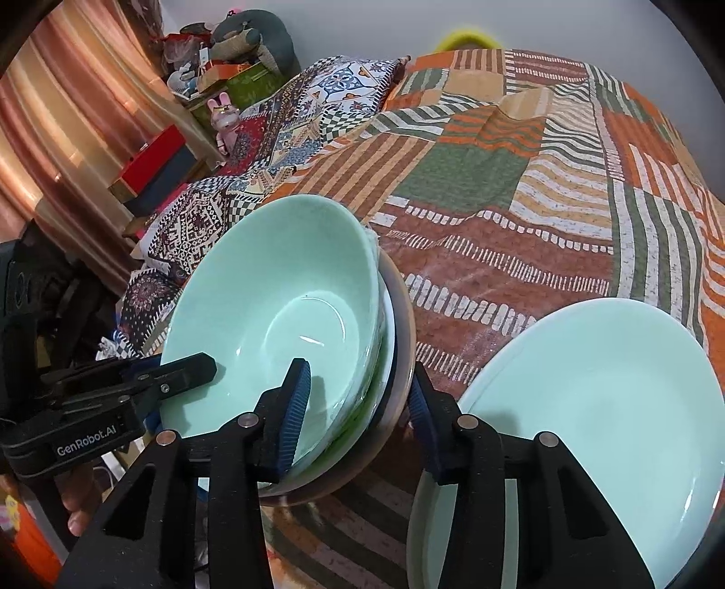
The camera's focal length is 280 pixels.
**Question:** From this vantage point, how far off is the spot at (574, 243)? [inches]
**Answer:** I'd estimate 5.7 in.

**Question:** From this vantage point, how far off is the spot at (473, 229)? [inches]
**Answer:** I'd estimate 7.0 in.

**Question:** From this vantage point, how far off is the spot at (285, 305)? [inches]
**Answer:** I'd estimate 6.6 in.

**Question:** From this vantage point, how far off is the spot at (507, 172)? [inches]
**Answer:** I'd estimate 7.9 in.

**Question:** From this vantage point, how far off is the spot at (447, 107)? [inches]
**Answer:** I'd estimate 13.1 in.

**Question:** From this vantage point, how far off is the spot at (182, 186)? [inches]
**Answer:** I'd estimate 25.5 in.

